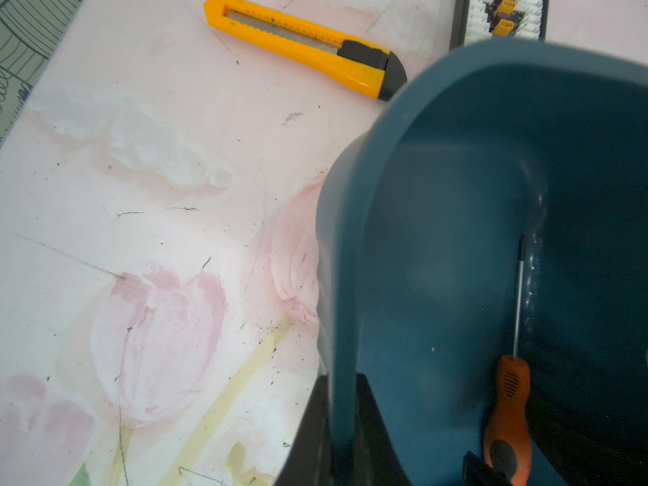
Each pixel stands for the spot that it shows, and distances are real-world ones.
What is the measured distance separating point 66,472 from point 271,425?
132 millimetres

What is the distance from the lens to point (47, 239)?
0.202 metres

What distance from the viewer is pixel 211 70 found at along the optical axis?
0.690 feet

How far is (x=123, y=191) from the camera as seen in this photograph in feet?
0.670

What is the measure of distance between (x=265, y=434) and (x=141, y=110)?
23.4cm

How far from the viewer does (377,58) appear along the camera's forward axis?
7.67 inches

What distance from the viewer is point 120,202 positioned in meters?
0.204

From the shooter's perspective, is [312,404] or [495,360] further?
[495,360]

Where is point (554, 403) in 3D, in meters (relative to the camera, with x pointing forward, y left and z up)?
(0.165, -0.146, -0.095)

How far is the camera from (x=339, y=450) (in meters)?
0.069

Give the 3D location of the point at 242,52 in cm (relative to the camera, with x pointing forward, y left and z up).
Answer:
(21.1, 6.2, 13.7)

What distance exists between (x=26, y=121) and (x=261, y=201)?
0.176m

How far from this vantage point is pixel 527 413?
0.171 meters

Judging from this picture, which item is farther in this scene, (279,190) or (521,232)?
(279,190)

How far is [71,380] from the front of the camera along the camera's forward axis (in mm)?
195

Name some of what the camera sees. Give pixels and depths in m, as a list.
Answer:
- screwdriver (508, 403): 0.169 m
- yellow utility knife (307, 46): 0.197 m

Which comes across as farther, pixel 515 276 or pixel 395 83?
pixel 395 83

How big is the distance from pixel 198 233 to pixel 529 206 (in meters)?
0.217
